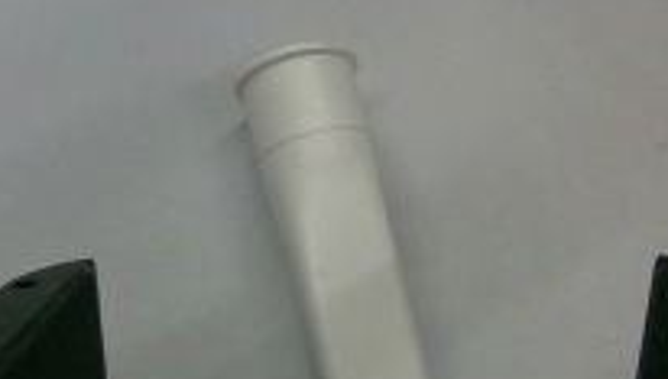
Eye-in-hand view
From where the picture was taken, the point at (630, 344) is about 15.5 centimetres away.
Between the point at (8, 325) and the point at (332, 280), the greater distance from the camera belongs to the point at (332, 280).
Between the point at (277, 192) and the point at (520, 79), the object deeper in the scene is the point at (520, 79).
The estimated depth of the point at (50, 1) from the camera is 17.1 centimetres.
